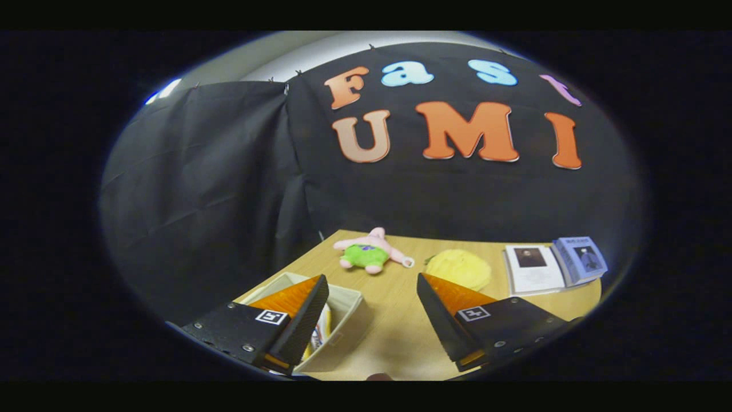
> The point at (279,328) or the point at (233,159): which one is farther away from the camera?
the point at (233,159)
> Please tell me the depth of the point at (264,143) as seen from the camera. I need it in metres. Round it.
0.74 m
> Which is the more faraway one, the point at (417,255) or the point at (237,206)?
the point at (237,206)
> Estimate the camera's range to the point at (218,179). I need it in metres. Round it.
0.59 m
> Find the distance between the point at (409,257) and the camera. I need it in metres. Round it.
0.54 m
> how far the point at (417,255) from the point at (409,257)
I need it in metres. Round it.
0.07 m
